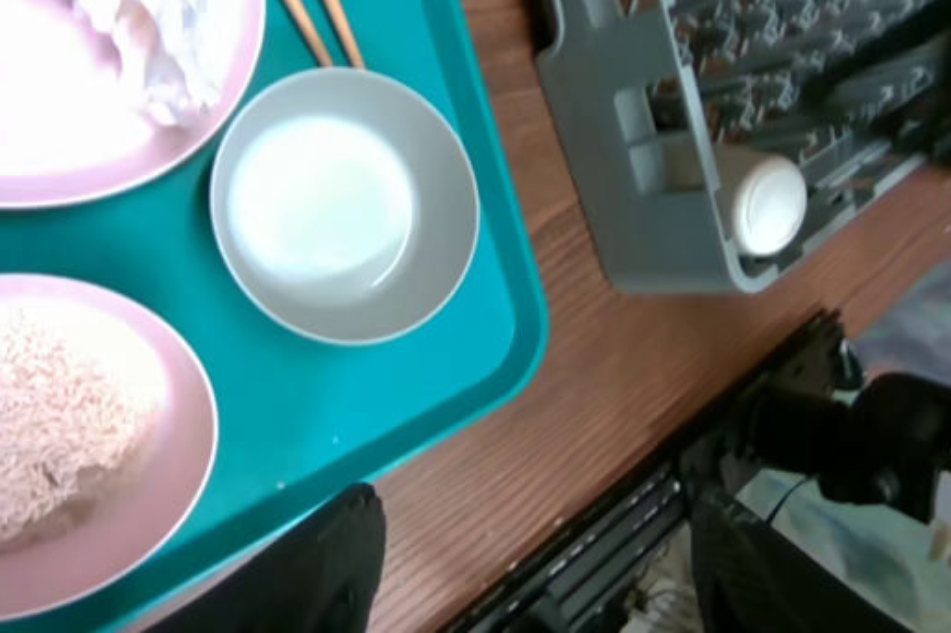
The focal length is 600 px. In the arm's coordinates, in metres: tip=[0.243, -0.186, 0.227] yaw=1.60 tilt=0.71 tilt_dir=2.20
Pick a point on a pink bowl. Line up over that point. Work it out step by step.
Pink bowl: at (19, 584)
Where the gripper would land: (252, 340)
Error right in the picture ≈ -0.087 m
Error up in the picture ≈ -0.083 m
Picture right, in the arm's axes = (cos(yaw), sin(yaw)) = (cos(1.60), sin(1.60)) = (-0.029, 1.000)
Picture up, in the arm's axes = (-sin(yaw), cos(yaw)) = (-1.000, -0.029)
Move = error right · picture right + error up · picture up = -0.087 · (-0.029, 1.000) + (-0.083) · (-1.000, -0.029) = (0.086, -0.085) m
New position = tip + move = (0.243, -0.186) + (0.086, -0.085) = (0.329, -0.271) m
Length of the move = √(0.086² + (-0.085)²) = 0.121 m
Lined up before the move (within 0.02 m)? 0.121 ≥ 0.02, so no
